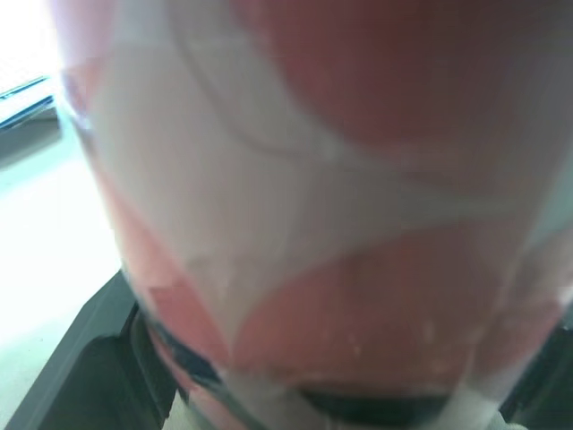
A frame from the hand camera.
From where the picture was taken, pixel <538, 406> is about 6 centimeters away.
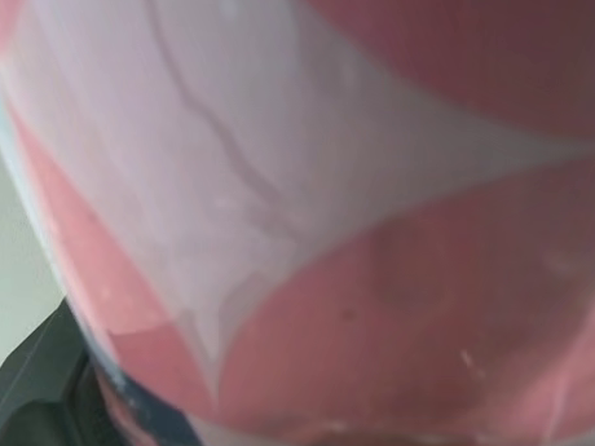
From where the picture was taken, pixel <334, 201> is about 4 centimeters away.
